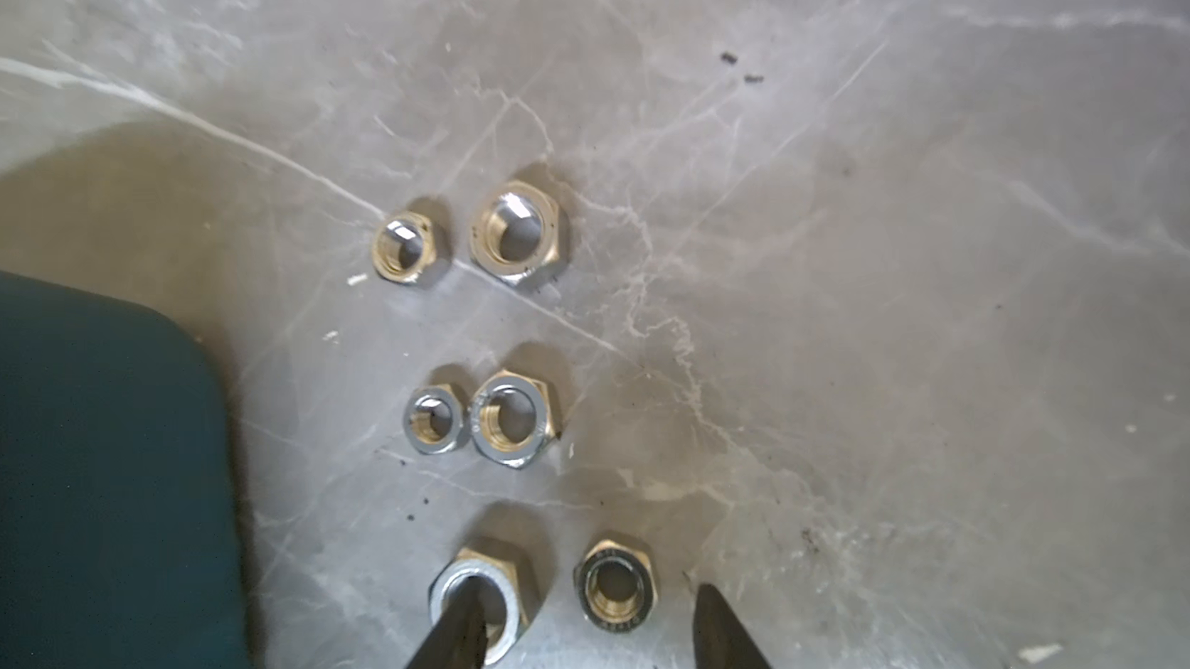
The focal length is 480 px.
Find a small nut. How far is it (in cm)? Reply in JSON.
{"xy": [411, 261], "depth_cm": 14.1}
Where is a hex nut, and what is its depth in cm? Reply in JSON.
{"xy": [615, 611], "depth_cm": 11.5}
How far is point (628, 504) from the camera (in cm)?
12.3
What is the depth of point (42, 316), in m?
0.103
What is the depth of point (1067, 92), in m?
0.113
